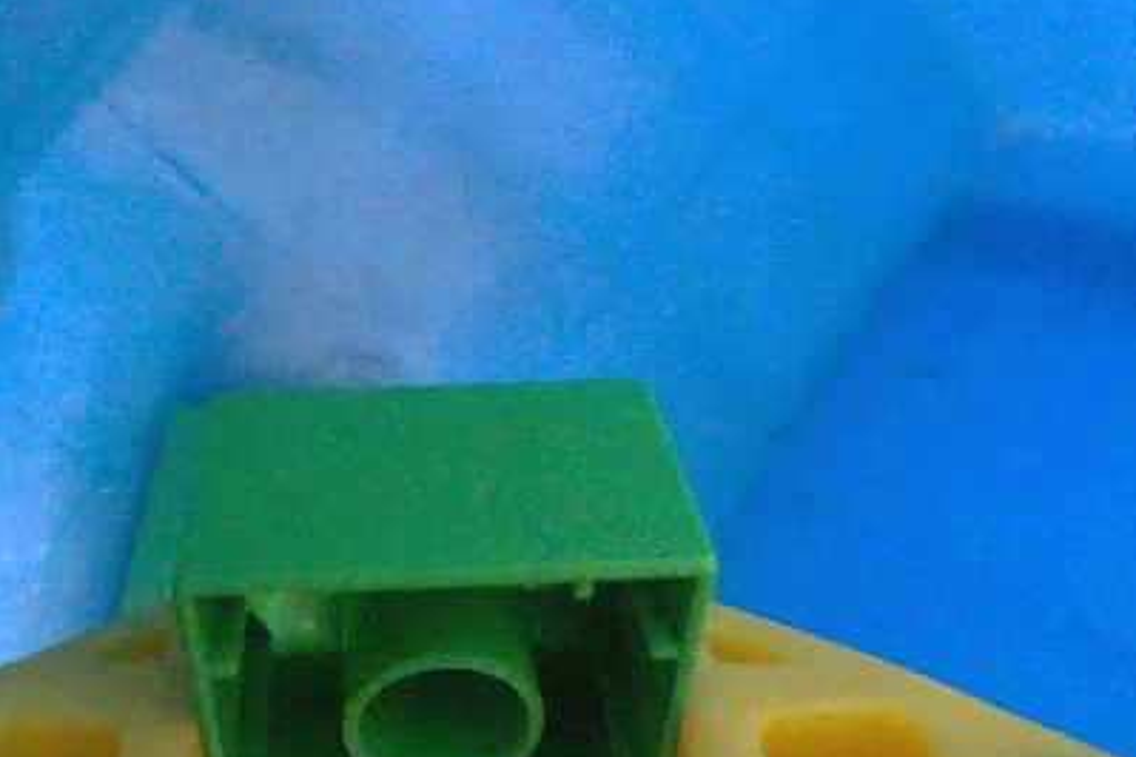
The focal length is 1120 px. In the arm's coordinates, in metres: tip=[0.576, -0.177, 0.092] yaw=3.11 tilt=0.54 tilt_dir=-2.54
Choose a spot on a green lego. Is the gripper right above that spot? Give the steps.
Green lego: pixel (442, 613)
Going straight down, the gripper lands at: (433, 663)
Offset right in the image: about -0.007 m
Offset up in the image: about 0.013 m
Image right, in the arm's axes = (cos(yaw), sin(yaw)) = (cos(3.11), sin(3.11)) = (-1.000, 0.032)
Image up, in the arm's axes = (-sin(yaw), cos(yaw)) = (-0.032, -1.000)
Move = offset right * image right + offset up * image up = -0.007 * (-1.000, 0.032) + 0.013 * (-0.032, -1.000) = (0.007, -0.013) m
Target = tip + move = (0.576, -0.177) + (0.007, -0.013) = (0.583, -0.190) m
Length of the move = sqrt(0.007^2 + (-0.013)^2) = 0.015 m
Lined up (within 0.02 m)? 0.015 < 0.02, so yes
